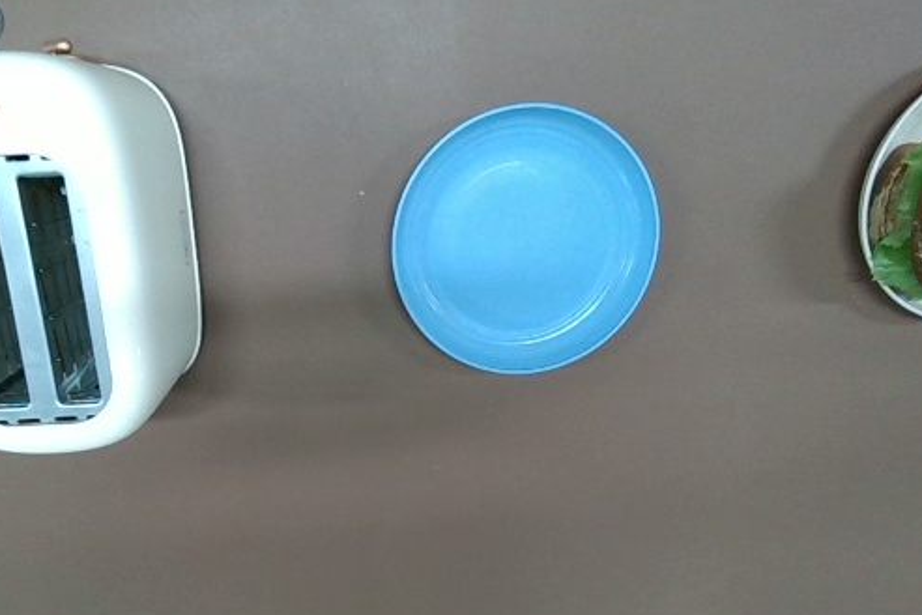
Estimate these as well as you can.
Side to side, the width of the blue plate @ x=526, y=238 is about 197 mm.
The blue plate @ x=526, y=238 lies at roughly 551 mm from the camera.
